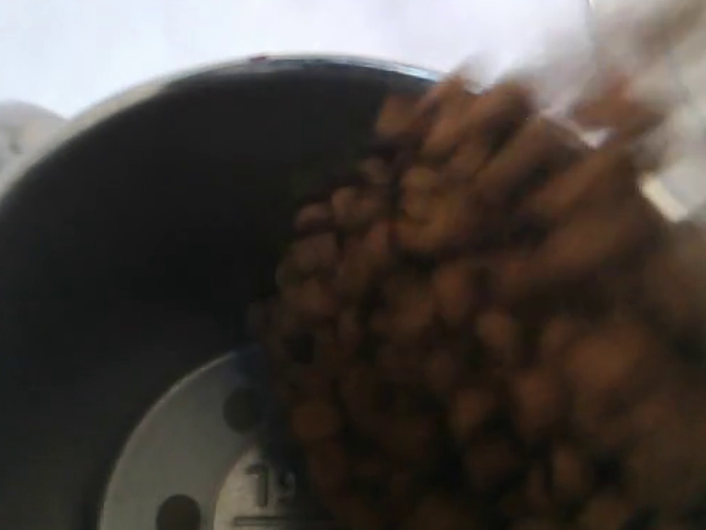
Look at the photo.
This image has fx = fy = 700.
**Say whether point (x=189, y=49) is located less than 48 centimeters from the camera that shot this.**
yes

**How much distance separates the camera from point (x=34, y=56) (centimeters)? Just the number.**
29.6

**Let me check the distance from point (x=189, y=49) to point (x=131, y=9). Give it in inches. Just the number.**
1.2

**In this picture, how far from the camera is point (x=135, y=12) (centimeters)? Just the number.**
30.3

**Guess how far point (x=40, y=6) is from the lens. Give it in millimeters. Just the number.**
291

